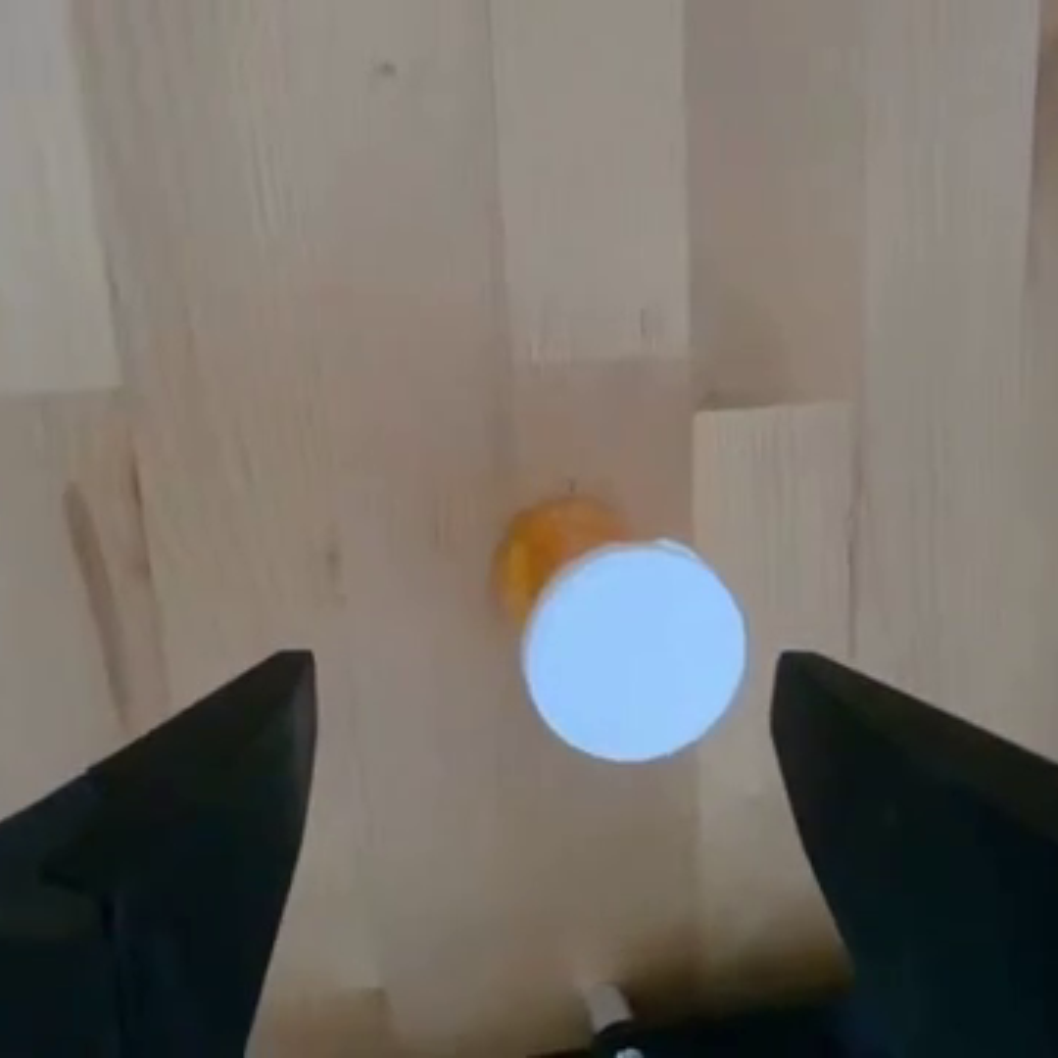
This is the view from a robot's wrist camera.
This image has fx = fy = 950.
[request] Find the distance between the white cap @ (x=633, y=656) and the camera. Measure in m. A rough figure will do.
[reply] Roughly 0.18 m from the viewpoint.
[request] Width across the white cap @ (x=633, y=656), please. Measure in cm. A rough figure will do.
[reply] It measures about 4 cm.
